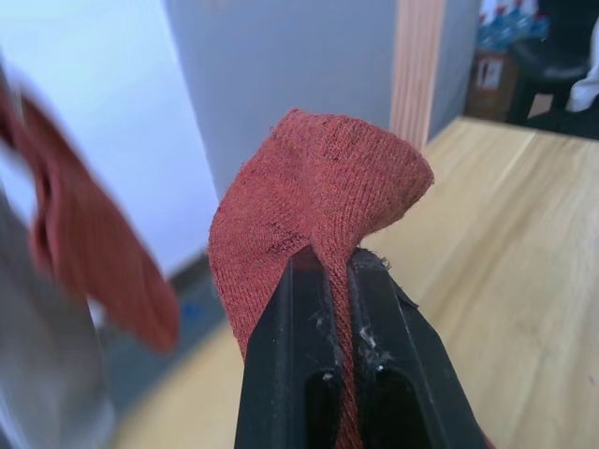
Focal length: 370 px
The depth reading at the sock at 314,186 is 10 centimetres.
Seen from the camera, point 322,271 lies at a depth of 8 centimetres.
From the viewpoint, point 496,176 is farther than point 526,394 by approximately 18 centimetres.
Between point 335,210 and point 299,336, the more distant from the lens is point 335,210.
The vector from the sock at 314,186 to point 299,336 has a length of 5 centimetres.
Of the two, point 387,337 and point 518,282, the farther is point 518,282.
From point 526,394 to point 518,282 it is 9 centimetres.
